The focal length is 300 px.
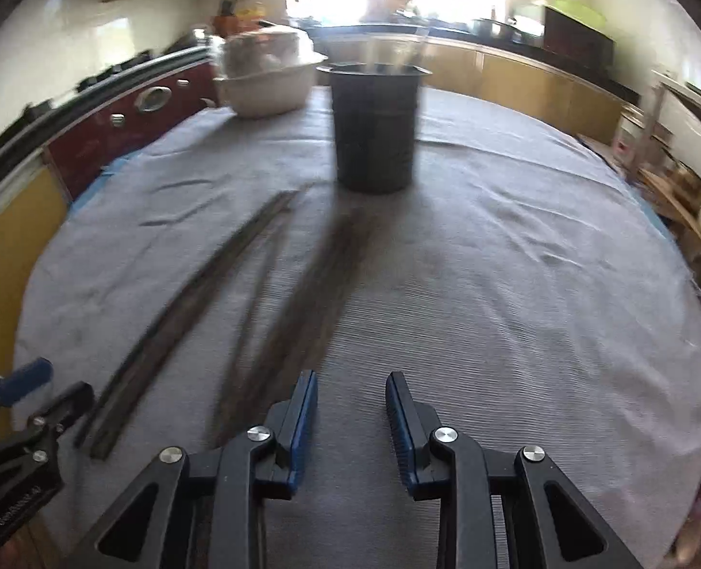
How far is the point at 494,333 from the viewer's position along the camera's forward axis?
0.146 meters

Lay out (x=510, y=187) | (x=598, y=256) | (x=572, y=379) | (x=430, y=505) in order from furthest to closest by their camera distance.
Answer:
1. (x=510, y=187)
2. (x=598, y=256)
3. (x=572, y=379)
4. (x=430, y=505)

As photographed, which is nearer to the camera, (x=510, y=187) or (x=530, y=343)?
(x=530, y=343)

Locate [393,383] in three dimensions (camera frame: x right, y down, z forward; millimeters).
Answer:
(17, 38, 108)

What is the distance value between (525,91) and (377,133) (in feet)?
3.814

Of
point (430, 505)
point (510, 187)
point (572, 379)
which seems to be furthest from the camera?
point (510, 187)

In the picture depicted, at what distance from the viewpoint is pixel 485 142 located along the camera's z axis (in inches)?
12.79

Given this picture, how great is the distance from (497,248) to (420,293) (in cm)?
7.4

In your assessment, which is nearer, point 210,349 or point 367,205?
point 210,349

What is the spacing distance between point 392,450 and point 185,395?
10.6 cm

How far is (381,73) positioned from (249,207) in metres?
0.164

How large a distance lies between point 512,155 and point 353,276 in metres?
0.282

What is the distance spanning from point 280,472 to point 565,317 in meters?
0.178

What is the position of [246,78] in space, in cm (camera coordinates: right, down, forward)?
(-15.4, -31.1, 34.4)

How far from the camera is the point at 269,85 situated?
365 mm

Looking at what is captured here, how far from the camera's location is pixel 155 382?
0.132 metres

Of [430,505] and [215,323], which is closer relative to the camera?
[430,505]

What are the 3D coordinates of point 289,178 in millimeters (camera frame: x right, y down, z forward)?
(-56, -99, 260)

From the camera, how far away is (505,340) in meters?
0.142

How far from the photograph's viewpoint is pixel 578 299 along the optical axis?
15.7cm

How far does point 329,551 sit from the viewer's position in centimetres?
8.2

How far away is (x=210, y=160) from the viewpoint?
0.314m

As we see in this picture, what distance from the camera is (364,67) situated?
0.207m
